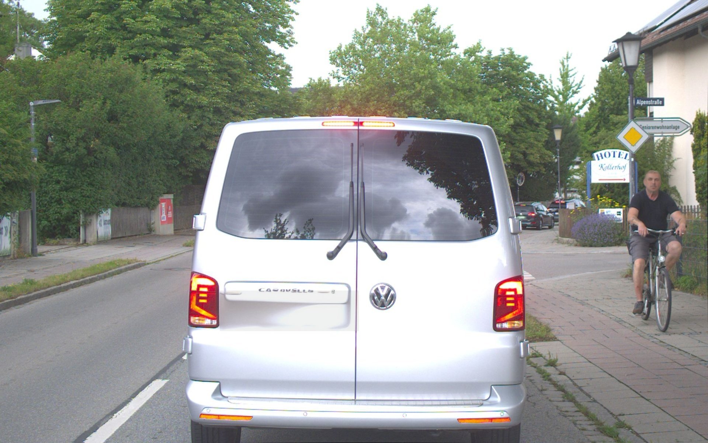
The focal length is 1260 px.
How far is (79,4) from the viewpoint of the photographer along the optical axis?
5190cm

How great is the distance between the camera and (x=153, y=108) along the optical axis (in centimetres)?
3833

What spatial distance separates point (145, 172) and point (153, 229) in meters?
3.02

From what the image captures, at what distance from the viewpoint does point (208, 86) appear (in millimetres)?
50392

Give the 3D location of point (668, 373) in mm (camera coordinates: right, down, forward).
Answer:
(2745, 1348, 10951)

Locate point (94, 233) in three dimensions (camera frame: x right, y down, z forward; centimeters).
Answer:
(-783, 48, 3843)

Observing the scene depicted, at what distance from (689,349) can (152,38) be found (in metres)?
39.3

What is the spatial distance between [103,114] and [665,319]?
2548 centimetres

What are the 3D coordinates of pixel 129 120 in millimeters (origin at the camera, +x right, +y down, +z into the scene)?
(-7063, -3047, 40109)

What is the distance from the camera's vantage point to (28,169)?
1057 inches

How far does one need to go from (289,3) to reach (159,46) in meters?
6.90

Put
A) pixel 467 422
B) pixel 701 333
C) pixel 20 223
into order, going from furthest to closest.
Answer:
pixel 20 223, pixel 701 333, pixel 467 422

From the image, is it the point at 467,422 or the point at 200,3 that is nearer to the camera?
the point at 467,422

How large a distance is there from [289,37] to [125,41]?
28.4 feet

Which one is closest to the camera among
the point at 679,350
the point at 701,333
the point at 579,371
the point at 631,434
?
the point at 631,434

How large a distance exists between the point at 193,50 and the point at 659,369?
41.4 m

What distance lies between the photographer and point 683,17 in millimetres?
50240

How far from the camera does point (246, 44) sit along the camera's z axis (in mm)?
50901

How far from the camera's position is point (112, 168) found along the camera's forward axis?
38.4 metres

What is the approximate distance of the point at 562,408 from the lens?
9445 millimetres

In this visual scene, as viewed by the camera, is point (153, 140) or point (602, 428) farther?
point (153, 140)

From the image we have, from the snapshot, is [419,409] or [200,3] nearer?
[419,409]

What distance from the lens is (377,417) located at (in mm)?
6319
